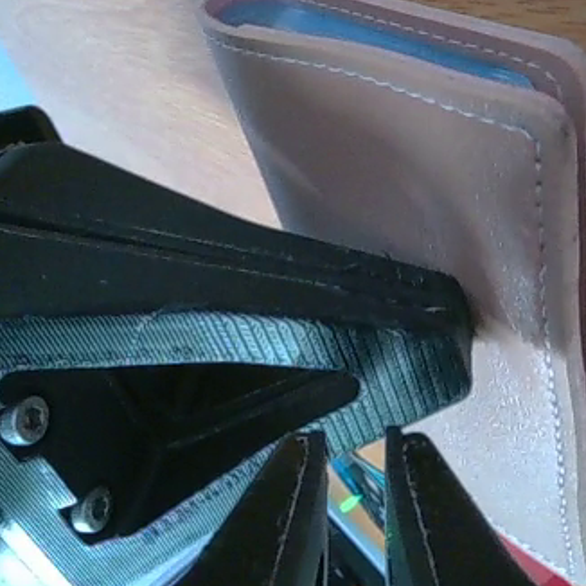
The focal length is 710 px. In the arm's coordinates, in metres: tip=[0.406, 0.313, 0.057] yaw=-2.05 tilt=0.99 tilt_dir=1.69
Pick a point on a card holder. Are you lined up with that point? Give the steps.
Card holder: at (421, 135)
Spot straight below the gripper: (417, 417)
Gap right in the image ~ -0.020 m
Gap up in the image ~ 0.031 m
Image right, in the arm's axes = (cos(yaw), sin(yaw)) = (cos(-2.05), sin(-2.05)) = (-0.461, -0.887)
Image up, in the arm's axes = (-sin(yaw), cos(yaw)) = (0.887, -0.461)
Move = gap right * image right + gap up * image up = -0.020 * (-0.461, -0.887) + 0.031 * (0.887, -0.461) = (0.037, 0.003) m
New position = tip + move = (0.406, 0.313) + (0.037, 0.003) = (0.443, 0.316) m
Length of the move = sqrt(0.037**2 + 0.003**2) = 0.037 m
Lined up (within 0.02 m)? 0.037 >= 0.02, so no
